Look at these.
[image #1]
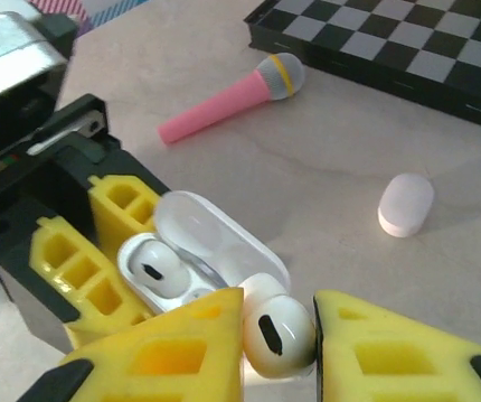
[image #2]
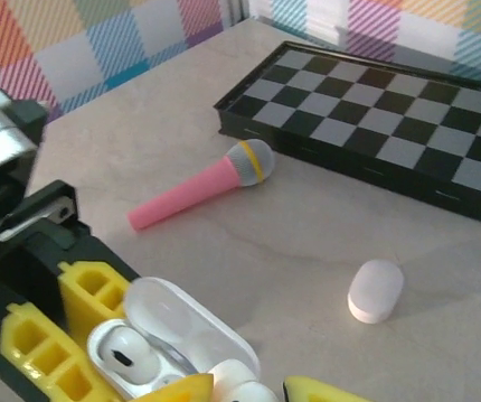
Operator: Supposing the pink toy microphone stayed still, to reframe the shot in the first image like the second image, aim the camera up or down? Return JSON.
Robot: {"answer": "up"}
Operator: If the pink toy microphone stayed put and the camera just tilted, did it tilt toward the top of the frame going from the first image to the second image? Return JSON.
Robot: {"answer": "yes"}
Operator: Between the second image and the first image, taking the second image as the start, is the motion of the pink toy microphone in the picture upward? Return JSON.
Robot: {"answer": "yes"}
